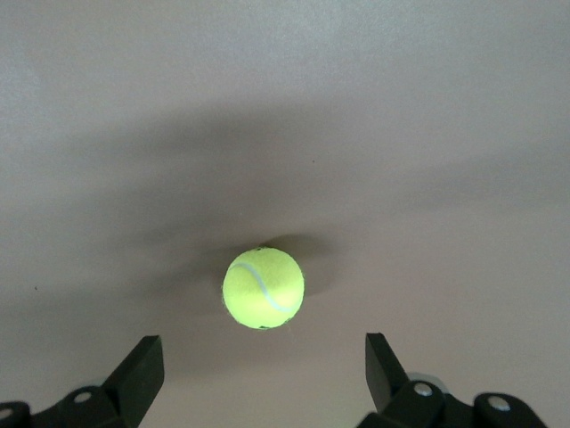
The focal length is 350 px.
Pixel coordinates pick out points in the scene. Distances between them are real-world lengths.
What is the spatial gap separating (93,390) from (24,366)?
351 millimetres

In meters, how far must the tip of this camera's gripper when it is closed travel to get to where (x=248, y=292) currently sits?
0.104

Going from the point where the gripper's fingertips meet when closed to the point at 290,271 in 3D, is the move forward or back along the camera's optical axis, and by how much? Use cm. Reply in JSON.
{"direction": "forward", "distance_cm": 11.5}

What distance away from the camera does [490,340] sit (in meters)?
0.360

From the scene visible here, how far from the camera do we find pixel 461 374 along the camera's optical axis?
0.378 m

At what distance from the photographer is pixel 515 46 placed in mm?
251

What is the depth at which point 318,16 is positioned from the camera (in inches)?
9.53

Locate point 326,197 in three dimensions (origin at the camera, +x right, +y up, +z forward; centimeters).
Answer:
(3.4, 1.5, 29.5)

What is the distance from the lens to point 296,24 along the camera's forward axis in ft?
0.800

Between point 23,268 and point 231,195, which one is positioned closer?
point 231,195

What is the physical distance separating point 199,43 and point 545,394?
1.669ft

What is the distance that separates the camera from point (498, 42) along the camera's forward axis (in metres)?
0.250

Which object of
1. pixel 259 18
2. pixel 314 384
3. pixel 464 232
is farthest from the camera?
pixel 314 384

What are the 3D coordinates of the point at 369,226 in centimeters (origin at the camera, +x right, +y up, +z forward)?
(7.3, -0.9, 30.6)

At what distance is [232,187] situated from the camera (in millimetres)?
290

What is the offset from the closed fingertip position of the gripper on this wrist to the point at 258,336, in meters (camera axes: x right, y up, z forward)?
(-0.018, -0.064, 0.189)

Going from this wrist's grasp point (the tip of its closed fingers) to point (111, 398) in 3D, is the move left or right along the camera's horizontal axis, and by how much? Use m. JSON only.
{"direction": "left", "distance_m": 0.046}

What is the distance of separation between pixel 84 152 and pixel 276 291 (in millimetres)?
191

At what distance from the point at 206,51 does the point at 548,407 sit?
1.720 ft

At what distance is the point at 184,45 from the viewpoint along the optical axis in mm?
248

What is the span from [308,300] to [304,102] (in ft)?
0.601

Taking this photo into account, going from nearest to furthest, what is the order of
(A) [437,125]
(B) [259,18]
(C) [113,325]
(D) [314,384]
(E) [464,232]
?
1. (B) [259,18]
2. (A) [437,125]
3. (E) [464,232]
4. (C) [113,325]
5. (D) [314,384]

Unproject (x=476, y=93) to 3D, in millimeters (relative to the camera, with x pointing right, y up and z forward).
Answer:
(146, 94, 263)

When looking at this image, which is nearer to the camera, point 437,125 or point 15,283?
point 437,125

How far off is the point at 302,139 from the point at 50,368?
35.8 centimetres

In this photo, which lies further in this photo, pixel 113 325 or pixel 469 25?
pixel 113 325

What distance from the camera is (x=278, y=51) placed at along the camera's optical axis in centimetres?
25.0
